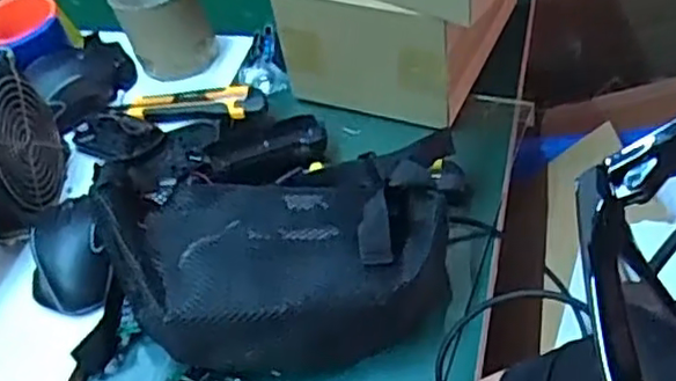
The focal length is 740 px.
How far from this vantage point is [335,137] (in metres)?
0.709

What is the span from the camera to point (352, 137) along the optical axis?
710 millimetres

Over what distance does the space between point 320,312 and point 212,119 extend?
280 millimetres

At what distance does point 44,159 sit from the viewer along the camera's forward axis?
693mm

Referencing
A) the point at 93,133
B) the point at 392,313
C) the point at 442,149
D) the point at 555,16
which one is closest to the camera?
the point at 392,313

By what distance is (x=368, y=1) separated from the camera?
2.067 feet

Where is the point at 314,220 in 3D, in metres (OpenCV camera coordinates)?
(-0.018, 0.024, 0.584)

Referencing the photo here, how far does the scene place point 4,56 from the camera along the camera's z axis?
674 millimetres

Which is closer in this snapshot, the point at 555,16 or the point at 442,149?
the point at 442,149

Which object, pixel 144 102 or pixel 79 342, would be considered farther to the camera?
pixel 144 102

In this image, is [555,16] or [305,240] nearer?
[305,240]

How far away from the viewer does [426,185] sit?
56.6cm

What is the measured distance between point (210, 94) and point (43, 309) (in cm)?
25.6

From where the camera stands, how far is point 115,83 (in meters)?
0.791

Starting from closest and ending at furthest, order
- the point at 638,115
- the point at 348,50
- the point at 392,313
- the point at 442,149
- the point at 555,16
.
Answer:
1. the point at 392,313
2. the point at 442,149
3. the point at 348,50
4. the point at 638,115
5. the point at 555,16

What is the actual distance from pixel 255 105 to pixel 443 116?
7.10 inches

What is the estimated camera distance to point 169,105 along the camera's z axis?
2.454 ft

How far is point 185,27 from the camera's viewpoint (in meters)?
0.775

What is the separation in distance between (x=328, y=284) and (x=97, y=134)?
33.9 cm

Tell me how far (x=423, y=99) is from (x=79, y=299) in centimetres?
34.1

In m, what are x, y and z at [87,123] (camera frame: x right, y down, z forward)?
(-0.242, -0.064, 0.758)

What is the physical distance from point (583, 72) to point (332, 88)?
0.664 meters

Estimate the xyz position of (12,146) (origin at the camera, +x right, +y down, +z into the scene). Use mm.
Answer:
(-267, -35, 648)
